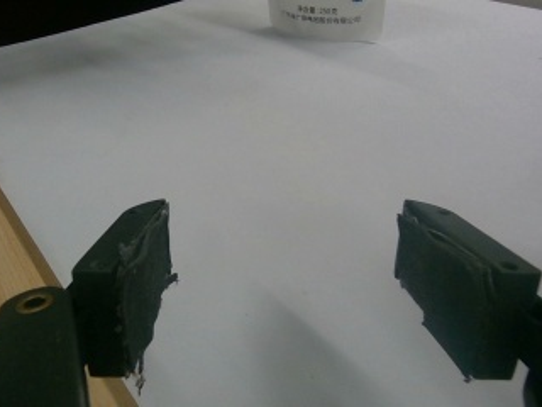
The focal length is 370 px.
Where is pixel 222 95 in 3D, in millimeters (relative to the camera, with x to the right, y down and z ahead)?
(-35, -78, 266)

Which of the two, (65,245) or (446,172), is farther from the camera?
(446,172)

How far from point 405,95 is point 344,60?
0.07 meters

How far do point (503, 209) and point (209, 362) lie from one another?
0.515 ft

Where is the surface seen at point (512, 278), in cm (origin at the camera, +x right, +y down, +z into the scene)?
(4.4, 1.4, 6.9)

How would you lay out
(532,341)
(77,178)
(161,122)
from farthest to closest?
(161,122)
(77,178)
(532,341)

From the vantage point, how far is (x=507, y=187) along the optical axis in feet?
0.65

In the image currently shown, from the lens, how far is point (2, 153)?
21.6 centimetres

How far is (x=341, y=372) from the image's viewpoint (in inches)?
5.06

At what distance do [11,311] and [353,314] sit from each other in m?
0.12

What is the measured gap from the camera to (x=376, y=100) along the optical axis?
0.26 m

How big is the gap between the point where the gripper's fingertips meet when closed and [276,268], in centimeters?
5.1

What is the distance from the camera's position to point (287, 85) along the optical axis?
27.7 centimetres

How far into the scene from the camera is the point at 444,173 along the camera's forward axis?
0.20 m

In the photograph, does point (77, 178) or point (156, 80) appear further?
point (156, 80)

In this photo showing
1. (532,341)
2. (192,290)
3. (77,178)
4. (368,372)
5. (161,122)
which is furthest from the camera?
(161,122)

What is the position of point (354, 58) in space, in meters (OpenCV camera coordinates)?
(0.070, -0.121, 0.310)

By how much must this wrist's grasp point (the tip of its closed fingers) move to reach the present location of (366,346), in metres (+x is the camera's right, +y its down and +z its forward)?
(0.032, 0.046, 0.023)

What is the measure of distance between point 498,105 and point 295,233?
0.18 metres

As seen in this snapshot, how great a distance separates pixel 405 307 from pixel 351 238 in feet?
0.13

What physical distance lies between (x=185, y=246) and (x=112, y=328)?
100 millimetres

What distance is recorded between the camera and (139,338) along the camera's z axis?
2.91 inches

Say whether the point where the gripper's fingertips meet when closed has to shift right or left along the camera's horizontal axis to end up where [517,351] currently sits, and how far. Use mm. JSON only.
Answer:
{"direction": "right", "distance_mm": 44}

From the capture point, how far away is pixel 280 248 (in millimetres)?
167

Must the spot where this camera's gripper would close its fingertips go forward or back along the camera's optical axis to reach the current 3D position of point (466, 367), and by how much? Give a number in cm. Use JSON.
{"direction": "back", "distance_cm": 3.8}

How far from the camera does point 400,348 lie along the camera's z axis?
0.442 feet

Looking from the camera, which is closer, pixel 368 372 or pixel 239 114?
pixel 368 372
